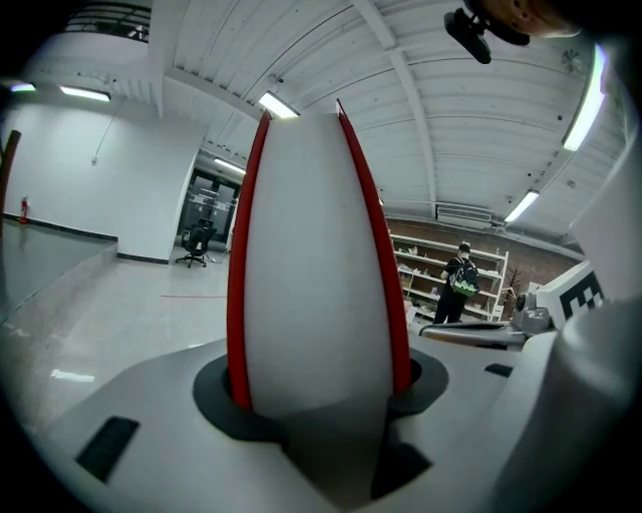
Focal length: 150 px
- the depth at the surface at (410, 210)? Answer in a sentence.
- The surface at (410, 210) sits 3891 millimetres from the camera.
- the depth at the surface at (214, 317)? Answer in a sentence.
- The surface at (214, 317) sits 1381 millimetres from the camera.
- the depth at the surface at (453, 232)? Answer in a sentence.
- The surface at (453, 232) sits 3264 millimetres from the camera.
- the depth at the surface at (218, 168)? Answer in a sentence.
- The surface at (218, 168) sits 3662 millimetres from the camera.
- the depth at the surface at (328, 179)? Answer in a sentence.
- The surface at (328, 179) sits 64 millimetres from the camera.
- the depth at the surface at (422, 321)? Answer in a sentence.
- The surface at (422, 321) sits 2744 millimetres from the camera.
